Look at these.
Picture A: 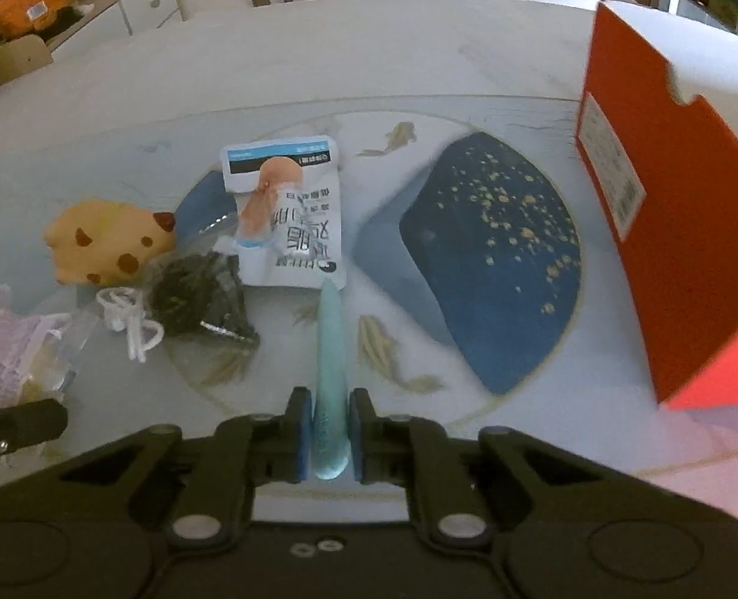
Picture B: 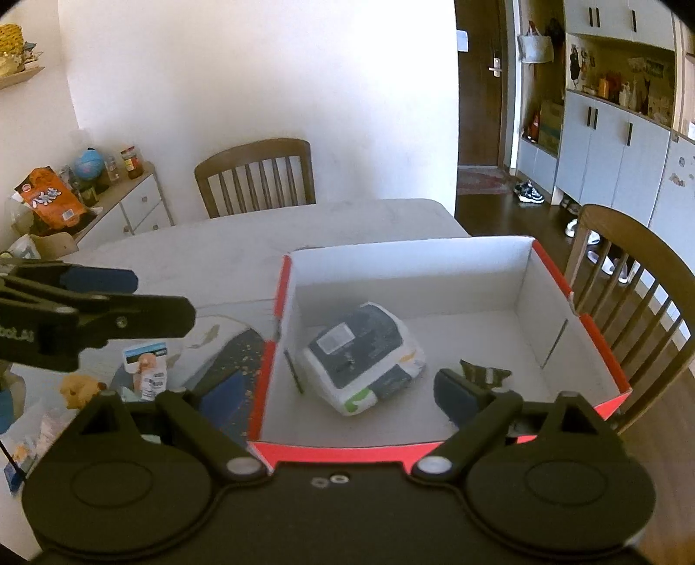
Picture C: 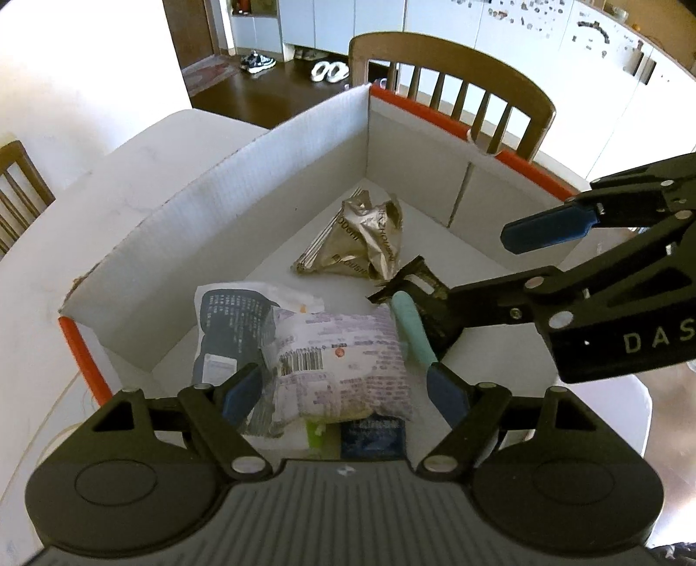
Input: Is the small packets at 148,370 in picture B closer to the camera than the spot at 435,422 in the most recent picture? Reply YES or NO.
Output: NO.
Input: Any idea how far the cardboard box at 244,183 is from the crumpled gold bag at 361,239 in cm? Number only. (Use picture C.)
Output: 9.2
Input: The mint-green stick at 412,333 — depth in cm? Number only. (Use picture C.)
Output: 21.2
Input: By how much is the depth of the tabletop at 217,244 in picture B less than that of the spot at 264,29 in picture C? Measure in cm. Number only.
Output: 130.1
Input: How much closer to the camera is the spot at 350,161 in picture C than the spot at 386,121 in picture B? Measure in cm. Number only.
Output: 83.3
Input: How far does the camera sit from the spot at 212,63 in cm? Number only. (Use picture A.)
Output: 41.3
